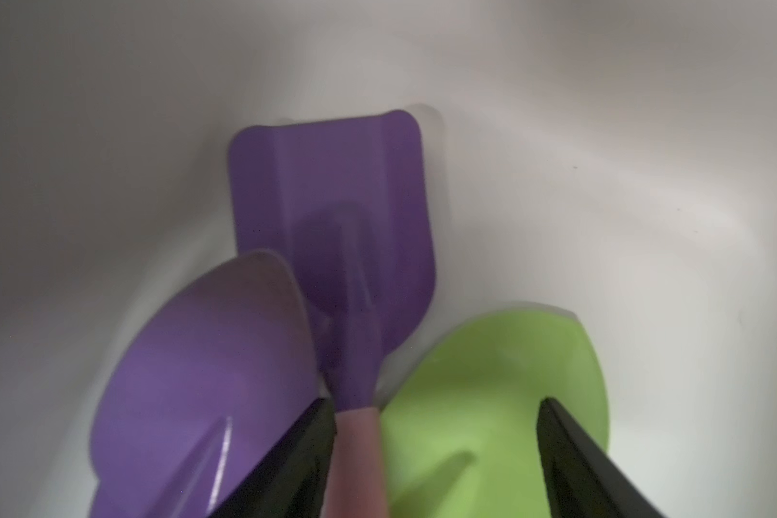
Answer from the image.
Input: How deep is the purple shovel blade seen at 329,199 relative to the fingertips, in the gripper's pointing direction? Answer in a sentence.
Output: Moving straight along its axis, the tool tip reaches the level of the purple shovel blade seen at 329,199 after 58 mm.
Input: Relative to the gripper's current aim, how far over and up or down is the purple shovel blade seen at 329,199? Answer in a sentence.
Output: Depth aside, aligning with the purple shovel blade seen at 329,199 needs a move of 41 mm to the left and 40 mm up.
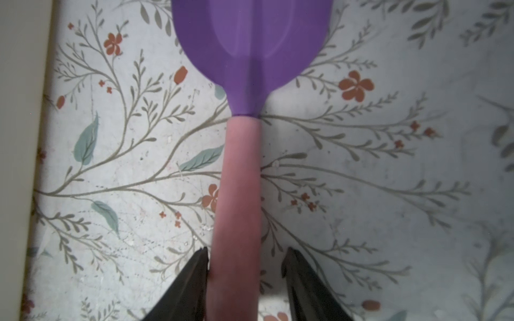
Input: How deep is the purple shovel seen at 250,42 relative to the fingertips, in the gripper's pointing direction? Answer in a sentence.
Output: Moving straight along its axis, the tool tip reaches the level of the purple shovel seen at 250,42 after 45 mm.
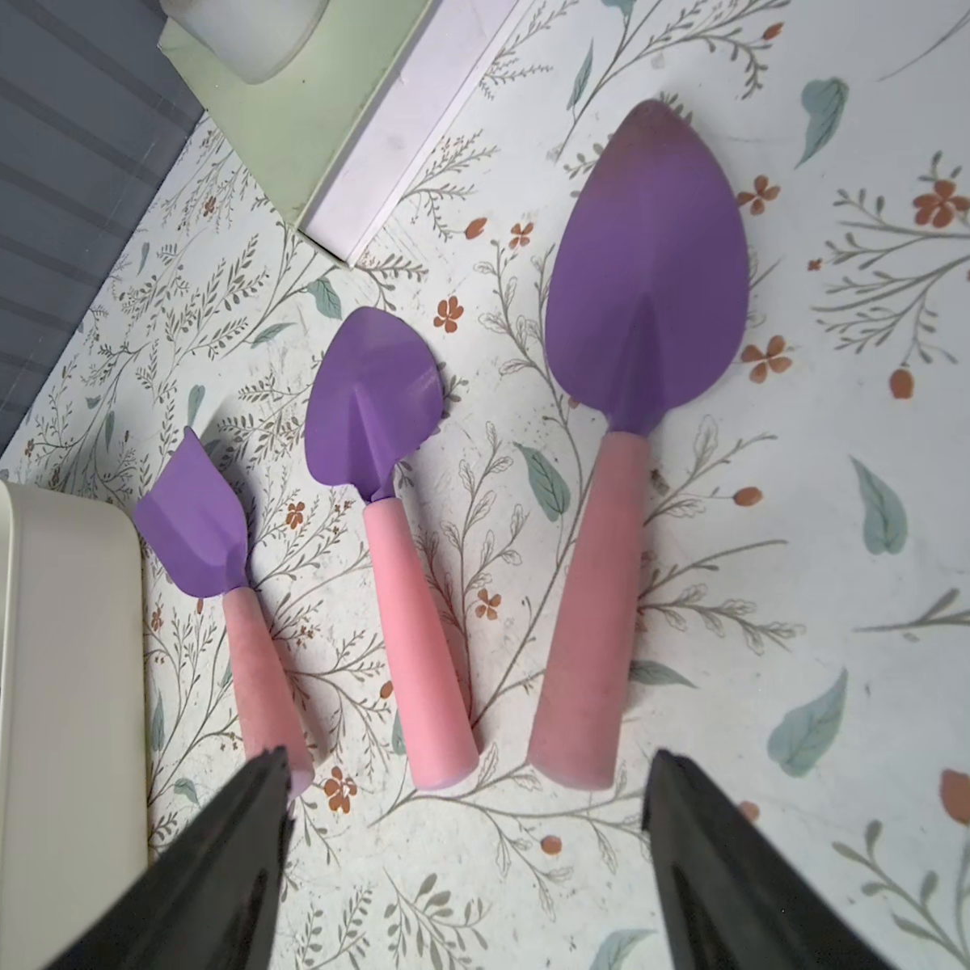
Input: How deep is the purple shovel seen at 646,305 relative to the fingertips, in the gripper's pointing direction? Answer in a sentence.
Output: Moving straight along its axis, the tool tip reaches the level of the purple shovel seen at 646,305 after 144 mm.
